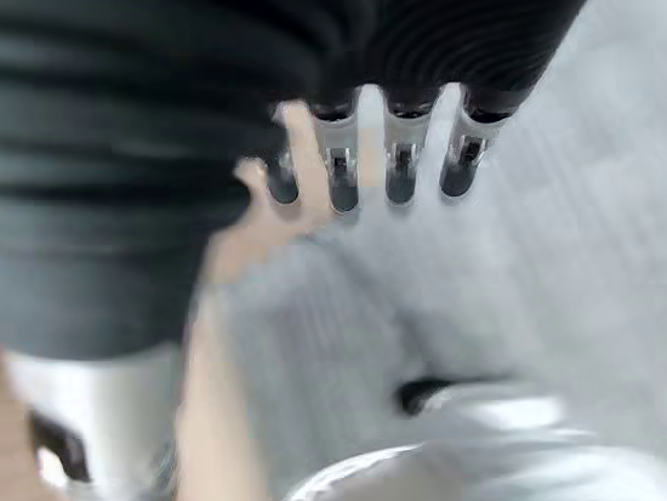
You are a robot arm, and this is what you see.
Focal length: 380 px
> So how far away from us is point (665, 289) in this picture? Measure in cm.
About 53.8 centimeters.
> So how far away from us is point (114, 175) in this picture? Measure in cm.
About 6.2 centimeters.
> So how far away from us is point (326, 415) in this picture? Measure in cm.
About 61.1 centimeters.
